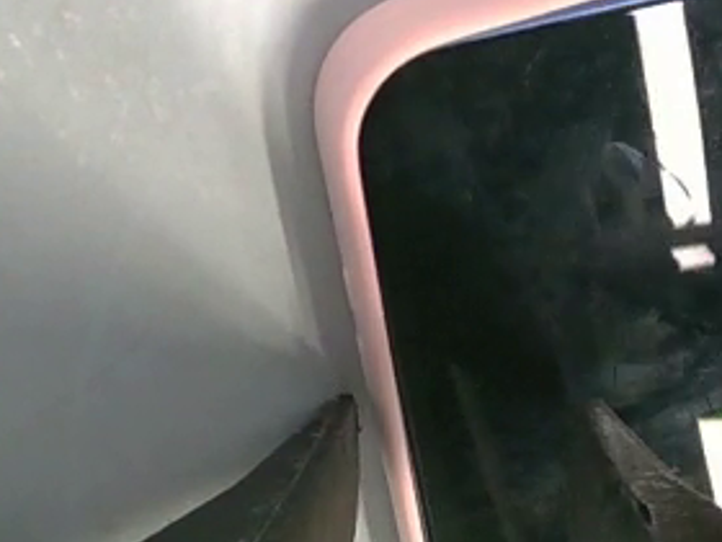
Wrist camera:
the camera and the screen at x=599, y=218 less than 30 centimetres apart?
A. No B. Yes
B. Yes
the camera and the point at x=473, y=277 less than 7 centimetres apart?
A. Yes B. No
B. No
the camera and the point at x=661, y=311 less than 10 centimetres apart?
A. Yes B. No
B. No
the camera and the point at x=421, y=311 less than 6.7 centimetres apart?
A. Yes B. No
B. No
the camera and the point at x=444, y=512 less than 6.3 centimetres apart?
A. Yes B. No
B. No
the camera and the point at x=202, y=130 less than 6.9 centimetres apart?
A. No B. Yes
A. No
